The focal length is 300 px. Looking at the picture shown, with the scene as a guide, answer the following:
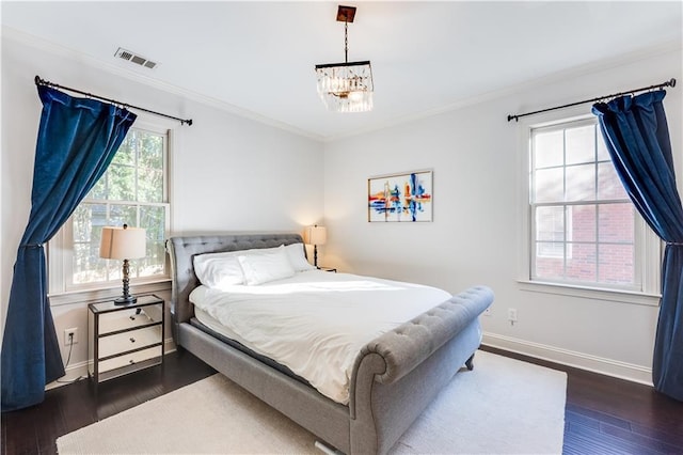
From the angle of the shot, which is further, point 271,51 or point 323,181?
point 323,181

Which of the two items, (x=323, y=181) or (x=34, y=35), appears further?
(x=323, y=181)

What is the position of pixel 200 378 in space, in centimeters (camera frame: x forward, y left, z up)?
(260, 124, -133)

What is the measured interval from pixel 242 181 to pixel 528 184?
329 centimetres

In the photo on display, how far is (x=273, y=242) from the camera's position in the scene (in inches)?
154

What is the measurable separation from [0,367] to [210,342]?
4.42 ft

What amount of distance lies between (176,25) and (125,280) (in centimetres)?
212

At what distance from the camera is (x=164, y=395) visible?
2316 mm

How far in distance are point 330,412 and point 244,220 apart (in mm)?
2741

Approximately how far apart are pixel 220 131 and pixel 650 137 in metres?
4.13

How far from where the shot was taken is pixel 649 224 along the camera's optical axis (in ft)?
7.93

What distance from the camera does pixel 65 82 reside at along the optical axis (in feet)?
8.18

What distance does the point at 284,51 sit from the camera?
2490 millimetres

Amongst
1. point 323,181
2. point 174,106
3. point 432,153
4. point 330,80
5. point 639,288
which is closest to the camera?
point 330,80

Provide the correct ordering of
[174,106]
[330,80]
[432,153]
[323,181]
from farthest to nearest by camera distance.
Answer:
[323,181] → [432,153] → [174,106] → [330,80]

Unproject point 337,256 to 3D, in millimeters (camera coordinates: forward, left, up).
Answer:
(4785, 60, -475)

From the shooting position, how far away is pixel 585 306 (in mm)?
2760

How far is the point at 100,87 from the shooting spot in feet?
8.75

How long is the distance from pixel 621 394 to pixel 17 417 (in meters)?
4.43

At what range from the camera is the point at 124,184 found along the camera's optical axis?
9.37 ft

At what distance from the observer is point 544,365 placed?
280 cm

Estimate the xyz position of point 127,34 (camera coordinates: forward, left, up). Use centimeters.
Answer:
(227, 164, 148)

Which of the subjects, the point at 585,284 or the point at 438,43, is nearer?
the point at 438,43
